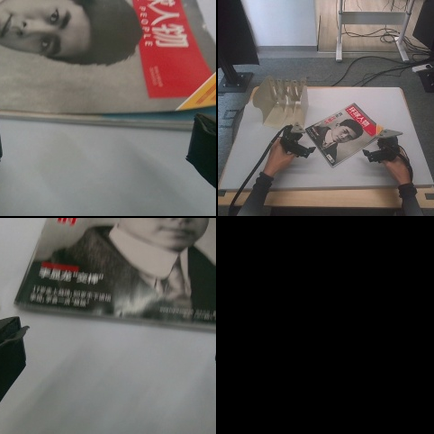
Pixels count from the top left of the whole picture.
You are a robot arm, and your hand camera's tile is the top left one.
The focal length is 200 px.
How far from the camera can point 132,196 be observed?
0.381ft

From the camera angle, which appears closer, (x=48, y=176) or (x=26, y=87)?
(x=48, y=176)

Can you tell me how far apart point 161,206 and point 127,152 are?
3.5cm

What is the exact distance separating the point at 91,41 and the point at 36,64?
0.052 metres

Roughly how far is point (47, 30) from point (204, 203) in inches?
6.80

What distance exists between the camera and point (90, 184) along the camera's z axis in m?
0.116

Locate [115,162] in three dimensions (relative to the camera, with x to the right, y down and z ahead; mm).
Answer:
(4, 34, 125)

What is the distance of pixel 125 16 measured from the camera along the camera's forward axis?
0.193m

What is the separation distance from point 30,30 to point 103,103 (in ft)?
0.320

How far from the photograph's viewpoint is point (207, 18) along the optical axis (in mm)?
207

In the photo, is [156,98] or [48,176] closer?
[48,176]

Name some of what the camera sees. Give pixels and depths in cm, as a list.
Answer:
- magazine [67,58]: 15.8 cm

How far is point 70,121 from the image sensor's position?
13.3 cm

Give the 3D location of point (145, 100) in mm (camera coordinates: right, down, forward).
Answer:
(26, -6, 149)

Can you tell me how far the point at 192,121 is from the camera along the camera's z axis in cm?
14.3

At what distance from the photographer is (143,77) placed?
0.524 ft

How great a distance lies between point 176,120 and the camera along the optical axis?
0.143 metres

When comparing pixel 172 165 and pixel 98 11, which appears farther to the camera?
pixel 98 11
